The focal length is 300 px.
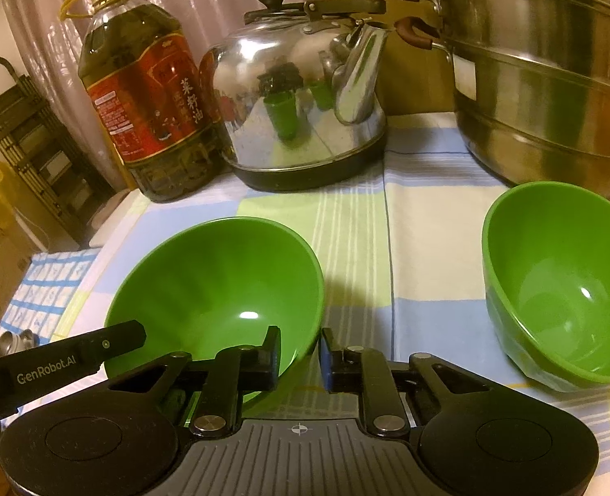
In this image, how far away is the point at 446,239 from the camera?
0.258 meters

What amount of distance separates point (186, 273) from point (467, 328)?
0.673 ft

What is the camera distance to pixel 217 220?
0.193m

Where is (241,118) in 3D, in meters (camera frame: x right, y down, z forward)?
(-0.072, -0.147, 0.320)

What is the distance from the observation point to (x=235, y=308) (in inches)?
8.19

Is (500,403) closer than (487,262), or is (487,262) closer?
(500,403)

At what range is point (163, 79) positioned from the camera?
1.026 feet

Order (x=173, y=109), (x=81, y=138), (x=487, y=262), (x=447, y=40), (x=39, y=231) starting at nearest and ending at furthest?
(x=487, y=262) < (x=447, y=40) < (x=173, y=109) < (x=39, y=231) < (x=81, y=138)

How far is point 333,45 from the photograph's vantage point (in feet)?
0.834

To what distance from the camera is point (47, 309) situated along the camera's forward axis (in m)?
0.780

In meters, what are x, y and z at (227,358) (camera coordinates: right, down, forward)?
(-0.023, 0.033, 0.086)

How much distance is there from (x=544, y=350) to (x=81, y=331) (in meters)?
0.413

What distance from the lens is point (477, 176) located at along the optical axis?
30.8 centimetres

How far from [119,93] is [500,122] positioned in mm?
431

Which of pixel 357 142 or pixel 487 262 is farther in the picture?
pixel 357 142

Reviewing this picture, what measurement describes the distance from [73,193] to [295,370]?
2.251 meters

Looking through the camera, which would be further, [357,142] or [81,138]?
[81,138]

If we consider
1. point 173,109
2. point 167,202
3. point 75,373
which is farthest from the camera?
point 167,202

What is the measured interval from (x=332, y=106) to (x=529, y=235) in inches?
8.73

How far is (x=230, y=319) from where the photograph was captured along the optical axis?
206 mm

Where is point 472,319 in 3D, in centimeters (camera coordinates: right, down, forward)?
(12.5, 5.2, 20.0)

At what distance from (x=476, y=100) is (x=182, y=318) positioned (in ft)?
1.108

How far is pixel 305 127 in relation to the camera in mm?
309
